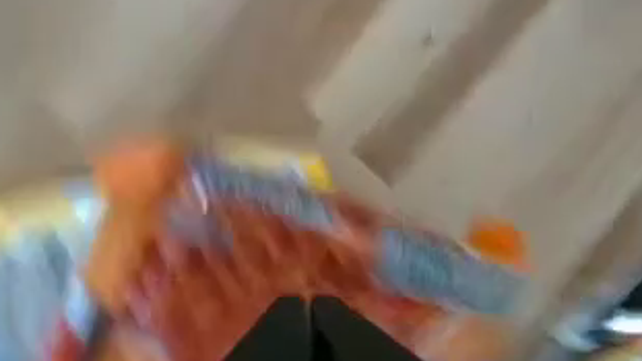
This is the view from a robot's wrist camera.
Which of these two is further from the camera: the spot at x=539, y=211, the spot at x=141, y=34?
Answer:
the spot at x=539, y=211
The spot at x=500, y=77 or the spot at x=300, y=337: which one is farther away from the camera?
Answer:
the spot at x=500, y=77
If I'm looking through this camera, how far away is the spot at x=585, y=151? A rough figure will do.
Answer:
251 mm
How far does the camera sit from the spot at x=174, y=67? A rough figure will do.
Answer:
178 mm
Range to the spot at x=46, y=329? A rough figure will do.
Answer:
156 mm
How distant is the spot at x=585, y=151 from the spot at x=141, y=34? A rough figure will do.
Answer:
164 mm
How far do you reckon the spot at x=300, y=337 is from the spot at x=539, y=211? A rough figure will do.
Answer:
182 mm
